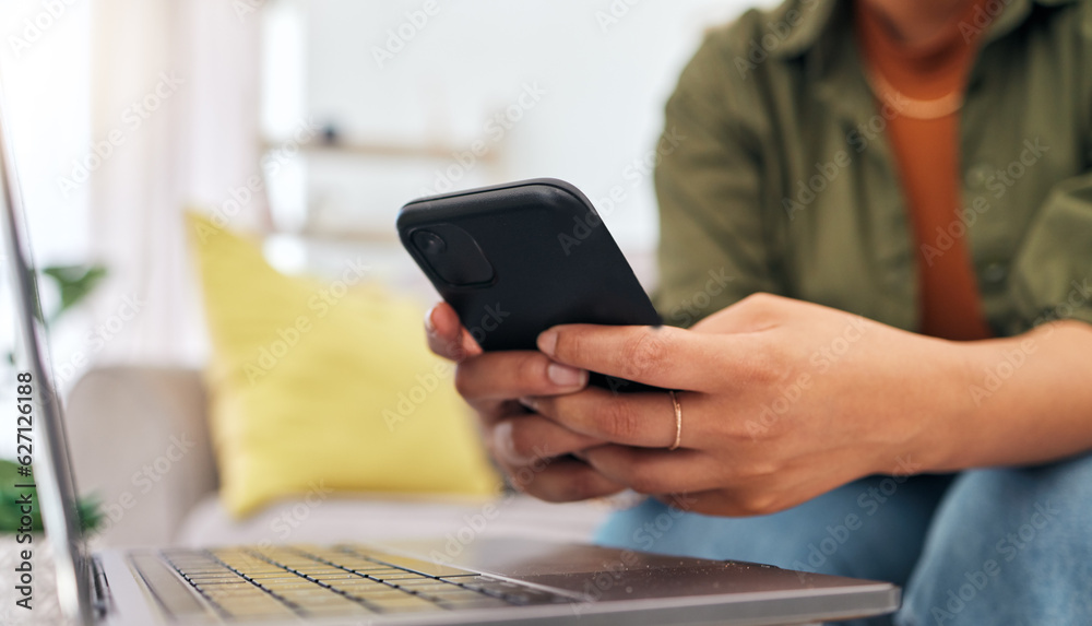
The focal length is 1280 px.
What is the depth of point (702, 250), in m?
0.88
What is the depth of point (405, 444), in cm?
133.0
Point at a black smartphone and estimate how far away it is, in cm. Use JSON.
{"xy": [524, 263], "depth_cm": 60.8}
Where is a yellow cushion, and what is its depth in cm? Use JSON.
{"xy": [325, 385], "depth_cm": 130.3}
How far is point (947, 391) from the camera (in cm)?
66.2
